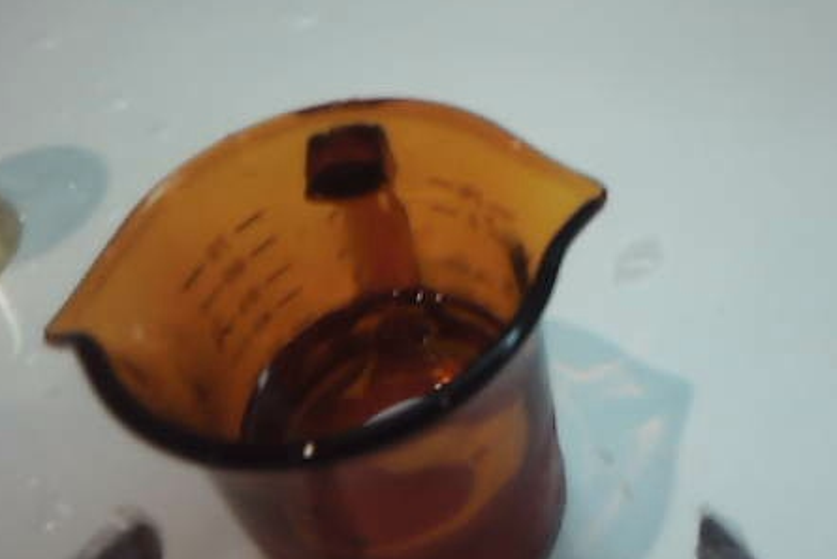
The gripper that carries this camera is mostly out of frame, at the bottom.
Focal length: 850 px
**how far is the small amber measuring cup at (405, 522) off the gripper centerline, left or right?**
For the small amber measuring cup: 5 millimeters to the left.

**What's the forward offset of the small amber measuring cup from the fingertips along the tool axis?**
The small amber measuring cup is 9 millimeters ahead.

